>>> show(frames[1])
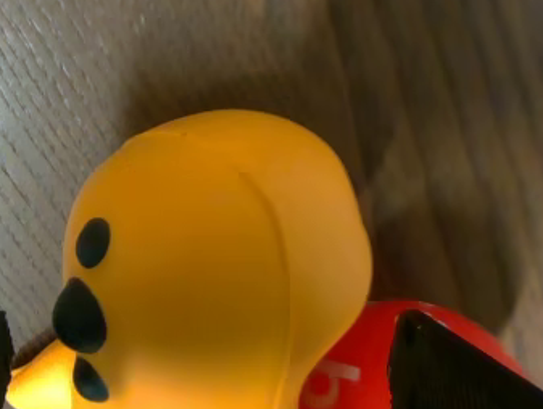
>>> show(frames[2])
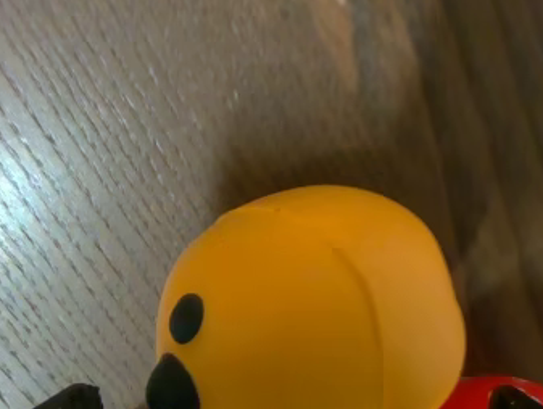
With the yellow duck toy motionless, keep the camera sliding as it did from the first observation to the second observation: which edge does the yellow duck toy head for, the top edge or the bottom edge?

The bottom edge

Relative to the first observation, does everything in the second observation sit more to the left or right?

Right

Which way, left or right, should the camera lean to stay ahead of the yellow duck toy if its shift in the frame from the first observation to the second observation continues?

Right

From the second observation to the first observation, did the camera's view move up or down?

Down

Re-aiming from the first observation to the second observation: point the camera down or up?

Up

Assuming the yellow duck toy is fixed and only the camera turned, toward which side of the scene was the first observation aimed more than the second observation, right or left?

Right

